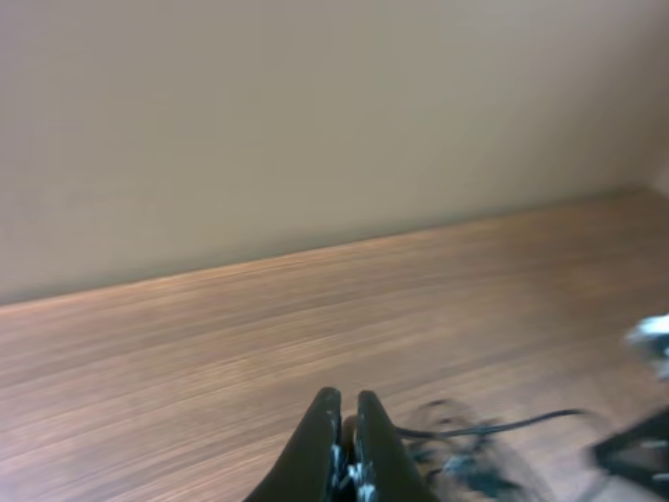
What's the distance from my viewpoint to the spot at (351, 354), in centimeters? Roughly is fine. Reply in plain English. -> Seen from the camera, the spot at (351, 354) lies at a depth of 52cm.
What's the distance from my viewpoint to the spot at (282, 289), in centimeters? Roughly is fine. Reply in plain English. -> Seen from the camera, the spot at (282, 289) lies at a depth of 57cm.
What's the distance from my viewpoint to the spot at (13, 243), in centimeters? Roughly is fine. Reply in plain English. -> Seen from the camera, the spot at (13, 243) lies at a depth of 47cm.
